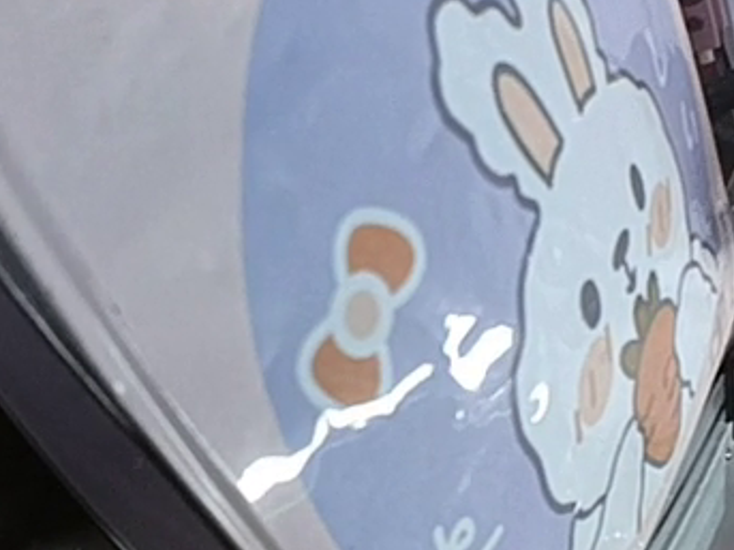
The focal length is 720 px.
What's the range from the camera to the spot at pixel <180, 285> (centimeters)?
6.5 cm

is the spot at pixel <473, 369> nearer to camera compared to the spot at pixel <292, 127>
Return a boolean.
false

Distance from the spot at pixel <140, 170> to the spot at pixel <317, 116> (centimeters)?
2.2 cm

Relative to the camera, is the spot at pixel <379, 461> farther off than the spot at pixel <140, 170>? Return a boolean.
true

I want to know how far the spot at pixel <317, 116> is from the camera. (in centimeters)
7.6 cm

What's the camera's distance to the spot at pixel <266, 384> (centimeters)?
7.2 cm

